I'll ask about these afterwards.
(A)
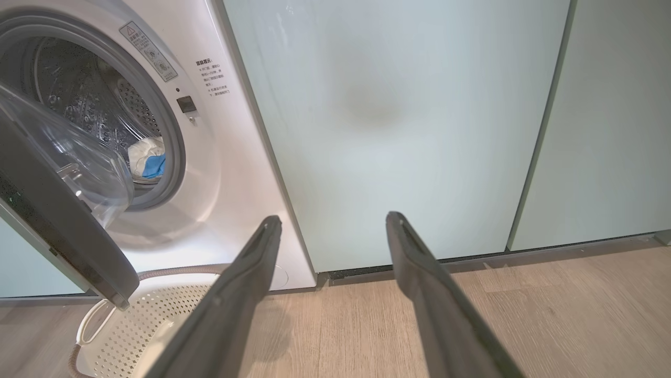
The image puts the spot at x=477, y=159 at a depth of 408 millimetres.
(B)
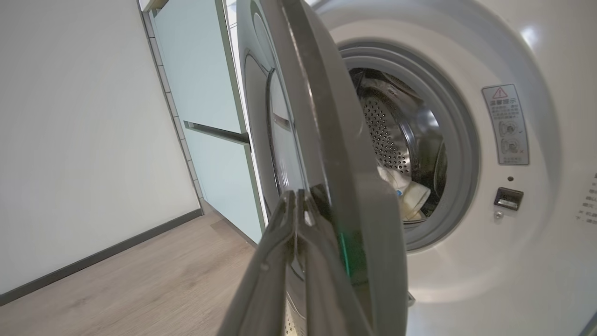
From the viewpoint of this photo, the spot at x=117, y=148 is 1088 millimetres away.
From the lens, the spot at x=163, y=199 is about 1264 millimetres away.
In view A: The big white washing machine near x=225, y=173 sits 419 millimetres from the camera.
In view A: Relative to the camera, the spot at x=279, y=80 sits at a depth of 336 millimetres.
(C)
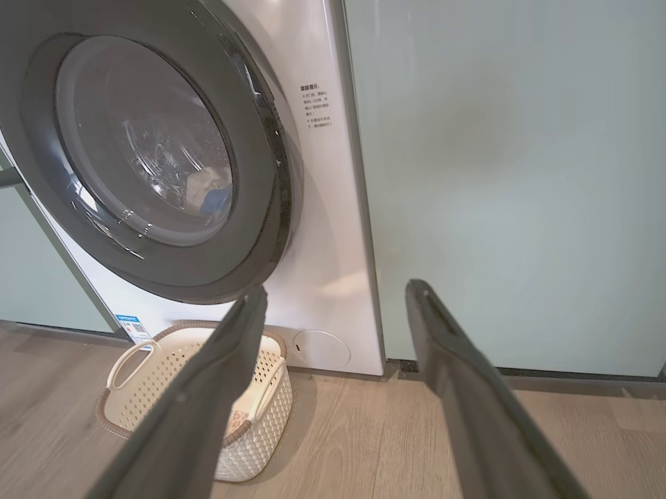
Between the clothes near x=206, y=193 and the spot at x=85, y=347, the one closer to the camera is the clothes near x=206, y=193.
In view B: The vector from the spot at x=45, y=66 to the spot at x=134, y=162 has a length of 514 millimetres.
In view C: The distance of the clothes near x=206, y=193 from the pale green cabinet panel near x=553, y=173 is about 452 millimetres.
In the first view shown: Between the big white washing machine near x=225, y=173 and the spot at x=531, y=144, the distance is 493 millimetres.
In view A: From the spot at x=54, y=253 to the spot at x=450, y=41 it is 467 millimetres.
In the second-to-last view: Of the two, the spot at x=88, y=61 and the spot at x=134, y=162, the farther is the spot at x=134, y=162.
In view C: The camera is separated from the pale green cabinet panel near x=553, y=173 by 359 millimetres.
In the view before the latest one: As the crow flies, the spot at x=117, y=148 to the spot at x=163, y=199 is 350 millimetres.
